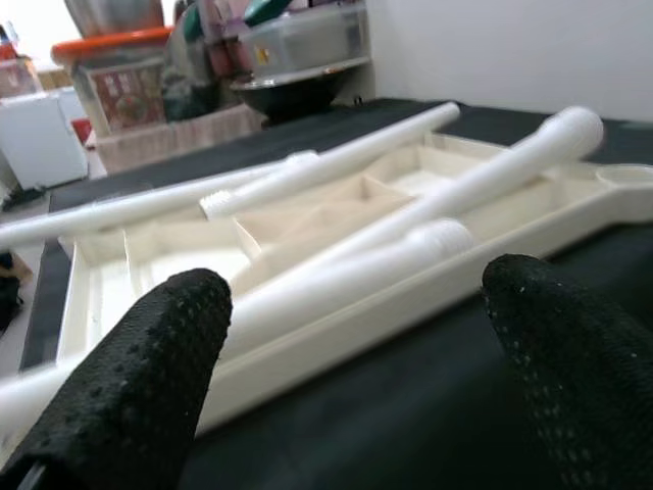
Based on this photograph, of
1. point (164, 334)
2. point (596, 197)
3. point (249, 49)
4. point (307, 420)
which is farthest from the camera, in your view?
point (249, 49)

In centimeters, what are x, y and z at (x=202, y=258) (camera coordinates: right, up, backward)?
(-12.7, -1.2, -41.7)

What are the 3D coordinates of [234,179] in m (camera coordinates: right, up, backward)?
(-0.114, 0.081, -0.499)

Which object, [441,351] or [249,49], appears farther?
[249,49]

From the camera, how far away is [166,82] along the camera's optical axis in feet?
3.789

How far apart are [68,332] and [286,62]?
0.853m

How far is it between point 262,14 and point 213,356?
1081 mm

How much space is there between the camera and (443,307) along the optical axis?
283 mm

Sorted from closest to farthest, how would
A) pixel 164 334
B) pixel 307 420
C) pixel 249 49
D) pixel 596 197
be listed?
pixel 164 334 < pixel 307 420 < pixel 596 197 < pixel 249 49

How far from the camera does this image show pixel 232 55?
1252 mm

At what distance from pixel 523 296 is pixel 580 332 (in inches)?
0.60

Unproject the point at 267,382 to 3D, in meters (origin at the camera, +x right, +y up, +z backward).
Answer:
(-0.035, -0.078, -0.239)

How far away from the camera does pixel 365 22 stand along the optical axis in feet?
3.263

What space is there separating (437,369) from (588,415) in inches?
7.10

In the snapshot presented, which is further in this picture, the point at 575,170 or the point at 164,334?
the point at 575,170

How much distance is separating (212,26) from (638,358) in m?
1.373

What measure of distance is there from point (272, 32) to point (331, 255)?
0.830 meters

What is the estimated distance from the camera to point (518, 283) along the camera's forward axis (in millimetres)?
86

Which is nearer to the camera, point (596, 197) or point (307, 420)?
point (307, 420)

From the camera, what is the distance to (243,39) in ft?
3.543

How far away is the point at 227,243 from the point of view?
1.451ft

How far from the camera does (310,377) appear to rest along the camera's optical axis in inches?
9.68

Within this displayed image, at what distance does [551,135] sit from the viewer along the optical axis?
369 millimetres
